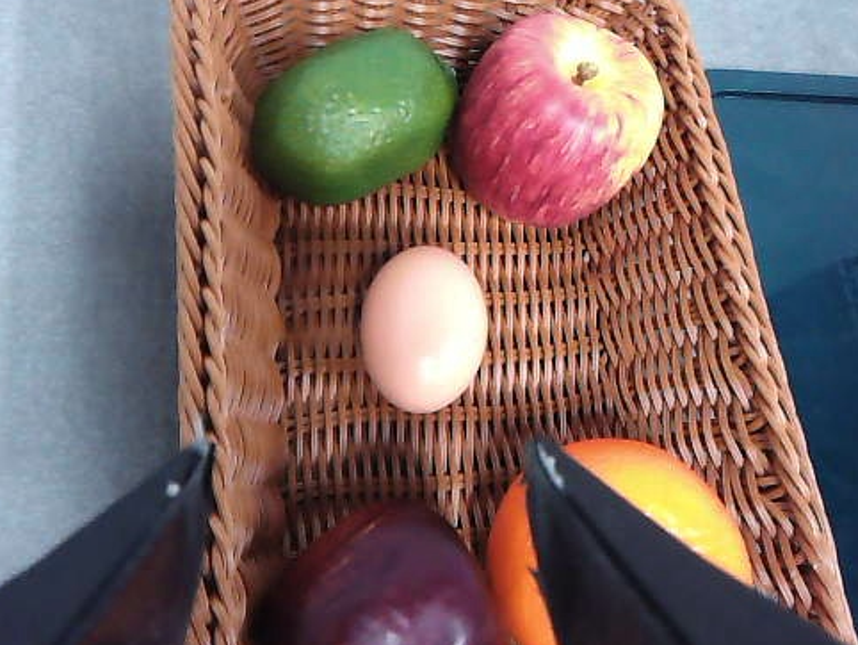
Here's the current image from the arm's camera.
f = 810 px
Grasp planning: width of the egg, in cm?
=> 4.4 cm, roughly.
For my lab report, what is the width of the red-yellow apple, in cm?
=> My estimate is 6.9 cm.
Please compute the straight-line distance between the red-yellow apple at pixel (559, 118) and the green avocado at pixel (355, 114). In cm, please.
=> Straight line: 6.8 cm.
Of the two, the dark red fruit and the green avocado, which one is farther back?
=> The green avocado is the more distant one.
